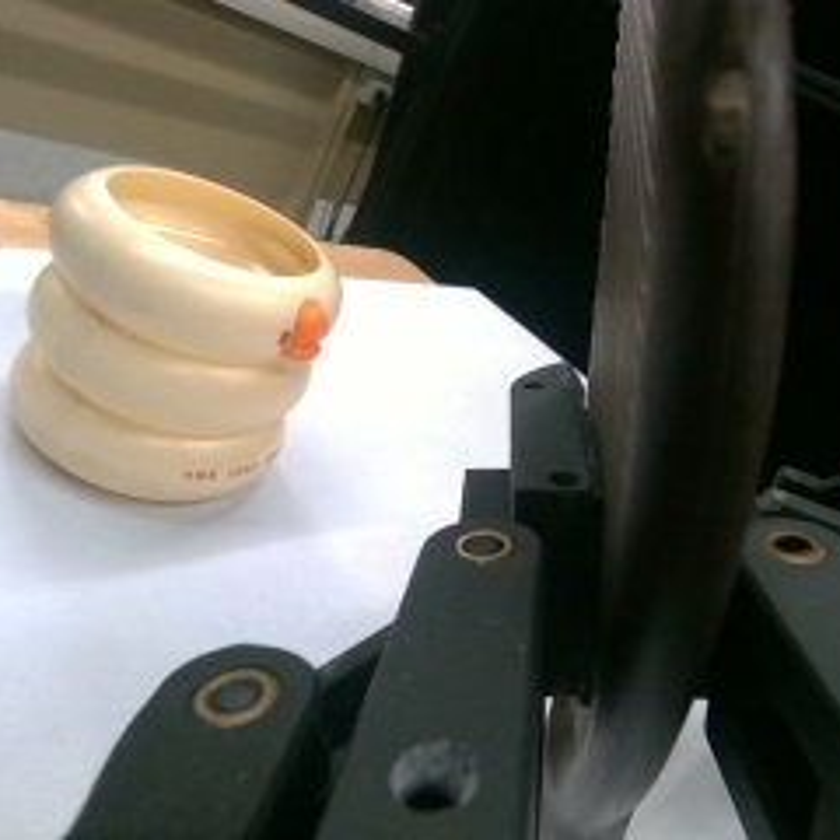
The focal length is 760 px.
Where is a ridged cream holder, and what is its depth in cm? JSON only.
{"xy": [187, 285], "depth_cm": 24.2}
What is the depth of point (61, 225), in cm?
24.7
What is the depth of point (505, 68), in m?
1.47
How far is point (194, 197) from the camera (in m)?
0.30
